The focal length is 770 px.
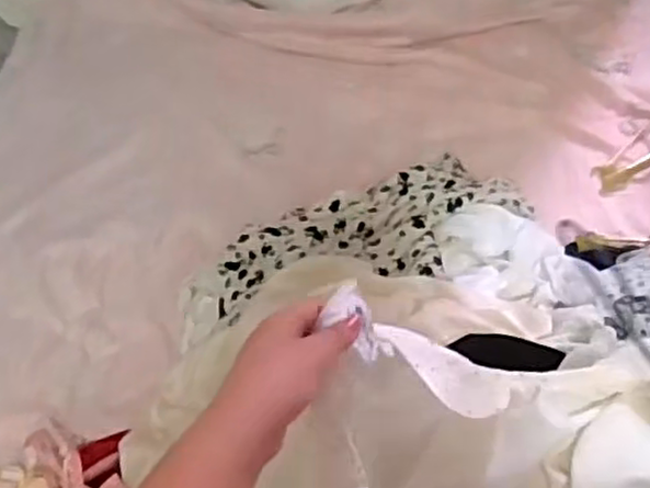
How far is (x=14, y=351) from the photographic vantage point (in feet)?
3.486

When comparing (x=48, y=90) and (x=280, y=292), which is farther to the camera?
(x=48, y=90)

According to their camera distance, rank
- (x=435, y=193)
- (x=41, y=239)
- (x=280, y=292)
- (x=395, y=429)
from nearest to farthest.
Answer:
(x=395, y=429)
(x=280, y=292)
(x=435, y=193)
(x=41, y=239)

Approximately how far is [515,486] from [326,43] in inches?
32.56

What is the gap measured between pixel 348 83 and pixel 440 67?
0.150 meters

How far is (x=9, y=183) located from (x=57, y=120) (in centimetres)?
12.3

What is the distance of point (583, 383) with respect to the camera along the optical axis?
621 mm

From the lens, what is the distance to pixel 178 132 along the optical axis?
3.860 feet

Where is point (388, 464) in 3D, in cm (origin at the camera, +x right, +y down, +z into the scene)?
(5.6, 19.2, 67.9)

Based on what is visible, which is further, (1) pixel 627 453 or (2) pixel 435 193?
(2) pixel 435 193

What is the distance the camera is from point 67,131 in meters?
1.184

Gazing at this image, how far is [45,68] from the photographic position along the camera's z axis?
1210mm

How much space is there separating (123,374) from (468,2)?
0.810 m

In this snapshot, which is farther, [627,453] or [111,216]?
[111,216]

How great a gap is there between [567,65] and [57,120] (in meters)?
0.786

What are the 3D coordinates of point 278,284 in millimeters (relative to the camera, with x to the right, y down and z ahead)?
(-51, 46, 886)

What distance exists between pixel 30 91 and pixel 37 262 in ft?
0.938

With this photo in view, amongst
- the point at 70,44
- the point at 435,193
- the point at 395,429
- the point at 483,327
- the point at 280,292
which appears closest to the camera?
the point at 395,429

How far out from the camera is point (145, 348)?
3.352 ft

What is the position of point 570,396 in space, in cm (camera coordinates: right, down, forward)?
(19.9, 12.3, 61.7)

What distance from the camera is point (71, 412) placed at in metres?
0.951

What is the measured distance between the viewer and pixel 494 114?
1165mm

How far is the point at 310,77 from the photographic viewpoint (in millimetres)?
1219
